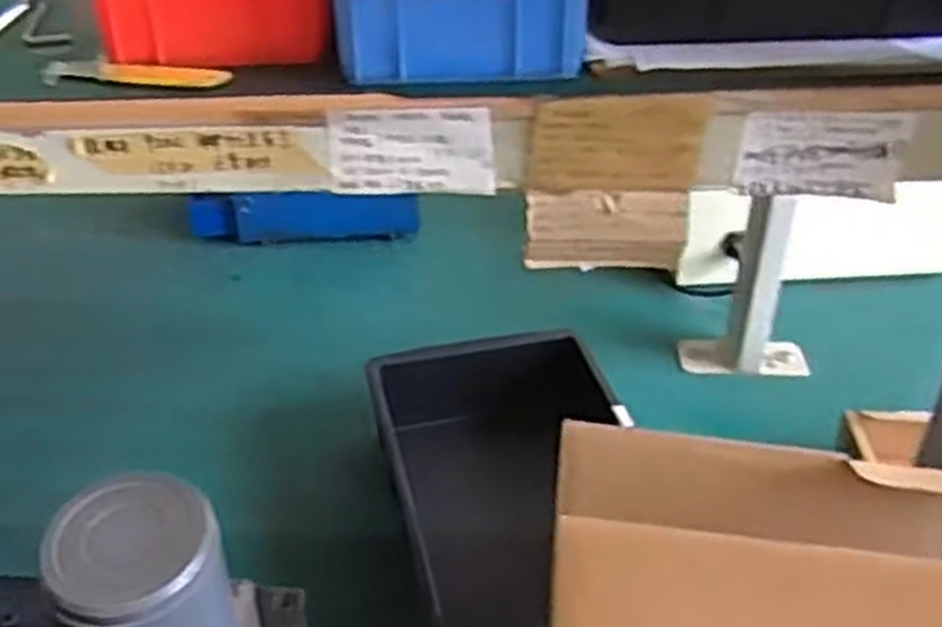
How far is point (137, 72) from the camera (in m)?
0.498
